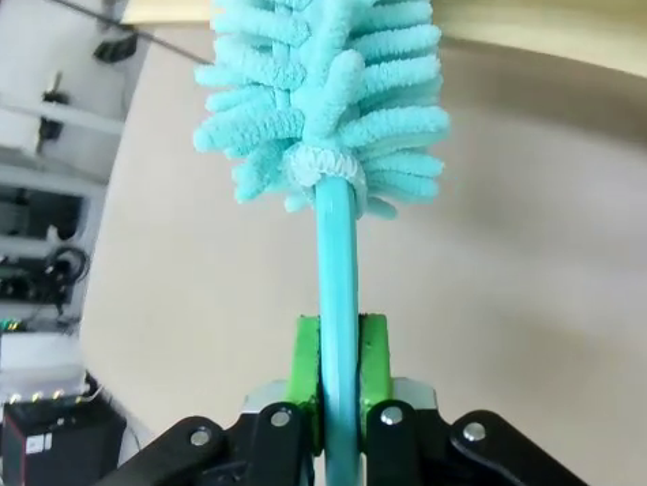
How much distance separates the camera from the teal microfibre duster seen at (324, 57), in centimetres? 11.8 centimetres
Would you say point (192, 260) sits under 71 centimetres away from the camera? Yes
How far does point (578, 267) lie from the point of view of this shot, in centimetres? 29.8 centimetres
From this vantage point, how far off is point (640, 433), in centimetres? 26.5 centimetres
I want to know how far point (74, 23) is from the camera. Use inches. 91.9 inches
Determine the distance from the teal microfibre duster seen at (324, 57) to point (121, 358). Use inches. 20.8 inches
